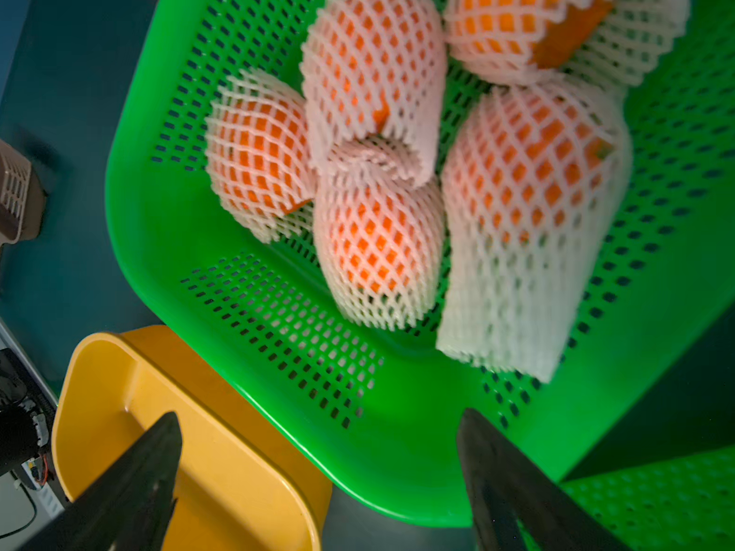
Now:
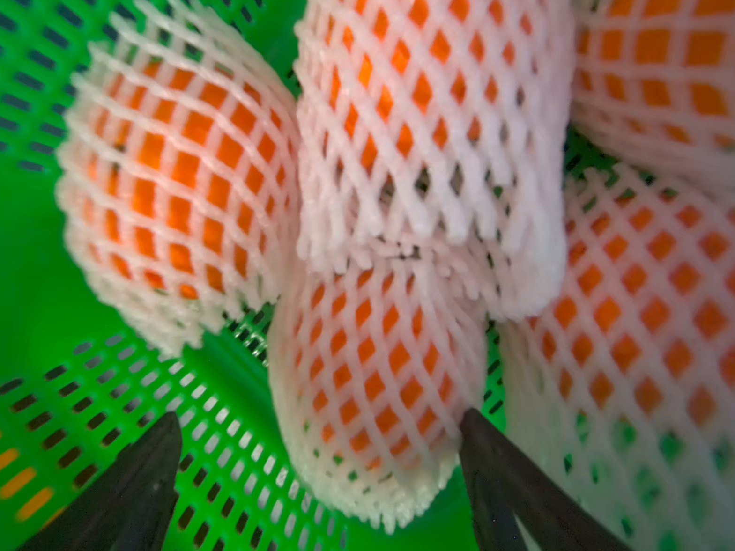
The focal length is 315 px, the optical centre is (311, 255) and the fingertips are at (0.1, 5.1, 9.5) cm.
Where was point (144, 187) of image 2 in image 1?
[243, 154]
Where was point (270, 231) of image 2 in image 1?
[300, 166]
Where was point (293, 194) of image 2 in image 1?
[309, 147]
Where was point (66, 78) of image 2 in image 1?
[201, 121]
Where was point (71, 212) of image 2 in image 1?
[215, 174]
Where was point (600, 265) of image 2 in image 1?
[472, 145]
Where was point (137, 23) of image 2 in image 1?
[228, 86]
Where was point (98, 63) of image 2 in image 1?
[216, 109]
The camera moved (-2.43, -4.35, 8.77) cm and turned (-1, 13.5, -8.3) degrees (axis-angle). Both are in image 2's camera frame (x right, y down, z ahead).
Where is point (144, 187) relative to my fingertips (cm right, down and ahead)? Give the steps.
Same point in image 1: (243, 154)
Lens distortion: small, but non-square pixels can throw off triangulation
Depth ≈ 7.9 cm
Right of the camera = (x - centre x) * depth / focal length = (144 - 311) * 7.9 / 315 = -4.2 cm
Down from the camera = (y - centre y) * depth / focal length = (187 - 255) * 7.9 / 315 = -1.7 cm
From the fingertips = (right, down, depth) - fingertips = (-4.2, -1.7, 7.9) - (0.1, 5.1, 9.5) = (-4.3, -6.8, -1.6) cm
Would closing now pinch that exact spot? no
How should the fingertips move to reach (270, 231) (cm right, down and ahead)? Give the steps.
Same point in image 1: (300, 166)
Lens distortion: small, but non-square pixels can throw off triangulation
Depth ≈ 8.7 cm
Right of the camera = (x - centre x) * depth / focal length = (270 - 311) * 8.7 / 315 = -1.1 cm
Down from the camera = (y - centre y) * depth / focal length = (231 - 255) * 8.7 / 315 = -0.7 cm
From the fingertips = (right, down, depth) - fingertips = (-1.1, -0.7, 8.7) - (0.1, 5.1, 9.5) = (-1.2, -5.8, -0.8) cm
Would closing now pinch that exact spot? no
